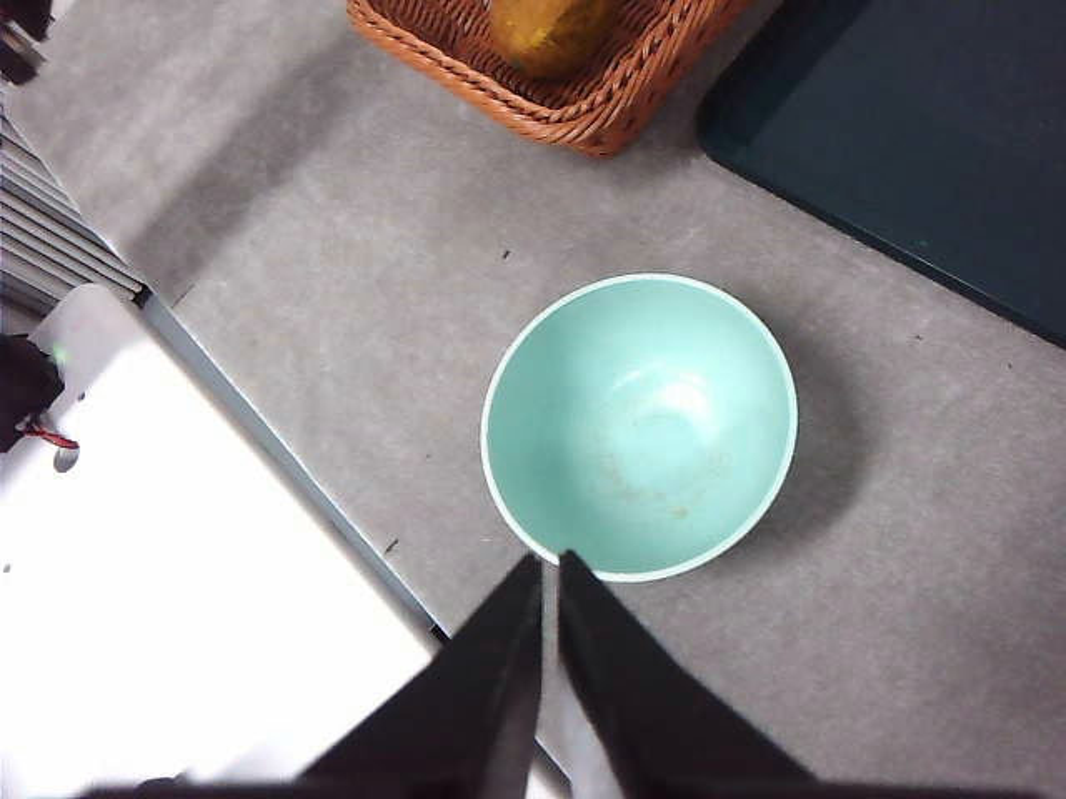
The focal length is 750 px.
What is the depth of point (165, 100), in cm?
52.9
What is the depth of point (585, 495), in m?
0.329
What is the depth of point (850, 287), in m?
0.325
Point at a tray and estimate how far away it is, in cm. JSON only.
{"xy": [915, 133], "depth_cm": 33.4}
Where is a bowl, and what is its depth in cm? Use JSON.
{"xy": [642, 426], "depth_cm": 33.4}
